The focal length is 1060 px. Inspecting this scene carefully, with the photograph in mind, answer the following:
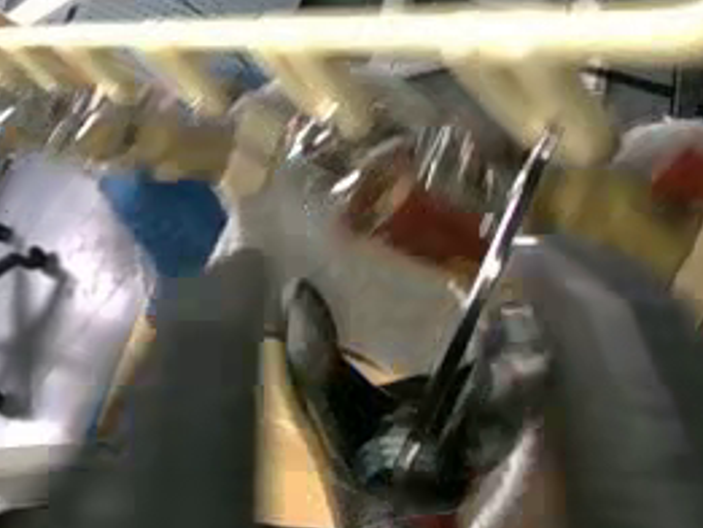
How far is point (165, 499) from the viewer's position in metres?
0.072

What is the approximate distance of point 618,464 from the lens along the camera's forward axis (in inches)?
2.98

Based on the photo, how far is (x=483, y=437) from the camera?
10.2 centimetres

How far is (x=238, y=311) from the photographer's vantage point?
0.091 meters
